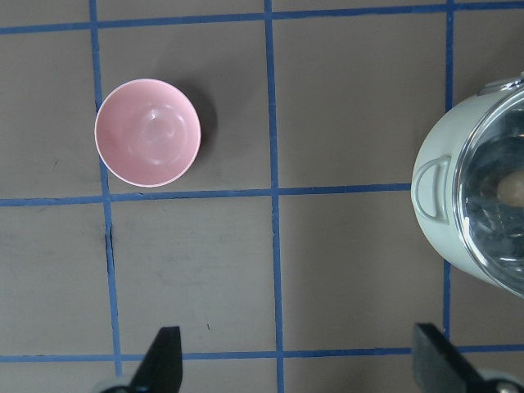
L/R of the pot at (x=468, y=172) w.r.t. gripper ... Right
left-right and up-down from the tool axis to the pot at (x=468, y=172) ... Right 19.9 cm, then up 5.9 cm
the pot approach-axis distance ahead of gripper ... 23.7 cm
